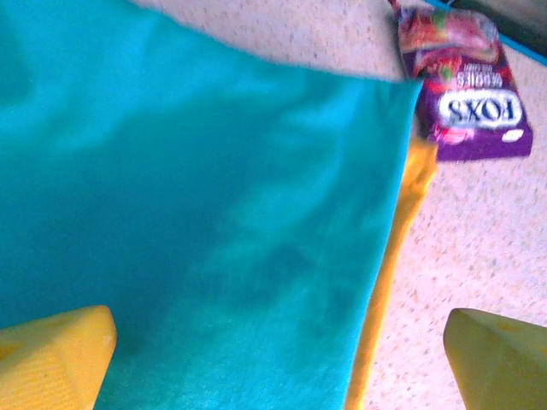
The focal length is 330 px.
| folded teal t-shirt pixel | (x=197, y=205) |
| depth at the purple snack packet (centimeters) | 29.4 |
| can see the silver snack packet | Nope. |
